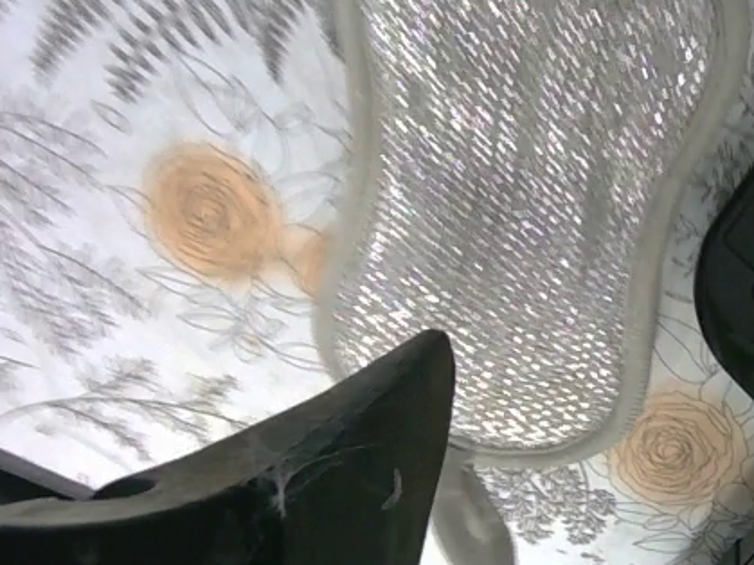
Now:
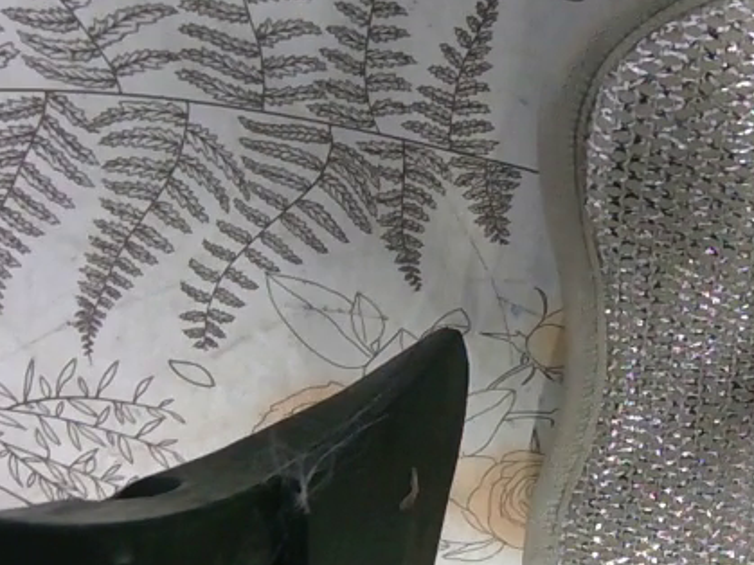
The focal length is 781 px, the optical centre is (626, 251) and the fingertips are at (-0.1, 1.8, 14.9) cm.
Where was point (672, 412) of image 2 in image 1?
[424, 205]
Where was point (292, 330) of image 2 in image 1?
[184, 96]
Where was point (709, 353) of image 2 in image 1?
[458, 166]
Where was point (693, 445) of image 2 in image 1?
[445, 237]
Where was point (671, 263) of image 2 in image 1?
[430, 83]
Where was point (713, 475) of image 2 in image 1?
[461, 266]
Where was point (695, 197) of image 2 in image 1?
[457, 31]
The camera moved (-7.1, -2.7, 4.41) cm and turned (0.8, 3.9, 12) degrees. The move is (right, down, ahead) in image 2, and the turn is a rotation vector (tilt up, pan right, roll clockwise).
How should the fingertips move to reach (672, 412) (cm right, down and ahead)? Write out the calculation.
In image 1: (424, 205)
Lens distortion: small
Without the rotation = (424, 205) rotated by (-0.8, -3.9, -12) degrees = (362, 265)
Disparity in x = 362 − 672 = -310 px
Pixels from centre = 362 − 626 = -264 px
Depth = (focal length × move right − pixels from centre × move ahead) ÷ disparity = (781 × (-7.1) − (-264) × 4.41) ÷ (-310) = (-5545.1 − (-1164.24)) ÷ (-310) = -4380.86 ÷ (-310) = 14.1 cm
Right of the camera = (x − centre x) × depth ÷ focal length = (672 − 626) × 14.1 ÷ 781 = 0.8 cm
Down from the camera = (y − centre y) × depth ÷ focal length = (412 − 251) × 14.1 ÷ 781 = 2.9 cm
Offset = (right, down, depth) − fingertips = (0.8, 2.9, 14.1) − (-0.1, 1.8, 14.9) = (0.9, 1.1, -0.8) cm
Would the fingertips close on that exact spot? yes
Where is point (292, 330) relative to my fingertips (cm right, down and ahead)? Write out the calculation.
In image 1: (184, 96)
Lens distortion: small
Without the rotation = (184, 96) rotated by (-0.8, -3.9, -12) degrees = (89, 206)
Disparity in x = 89 − 292 = -203 px
Pixels from centre = 89 − 626 = -537 px
Depth = (focal length × move right − pixels from centre × move ahead) ÷ disparity = (781 × (-7.1) − (-537) × 4.41) ÷ (-203) = (-5545.1 − (-2368.17)) ÷ (-203) = -3176.93 ÷ (-203) = 15.6 cm
Right of the camera = (x − centre x) × depth ÷ focal length = (292 − 626) × 15.6 ÷ 781 = -6.7 cm
Down from the camera = (y − centre y) × depth ÷ focal length = (330 − 251) × 15.6 ÷ 781 = 1.6 cm
Offset = (right, down, depth) − fingertips = (-6.7, 1.6, 15.6) − (-0.1, 1.8, 14.9) = (-6.6, -0.2, 0.7) cm
Would the fingertips close on that exact spot? no
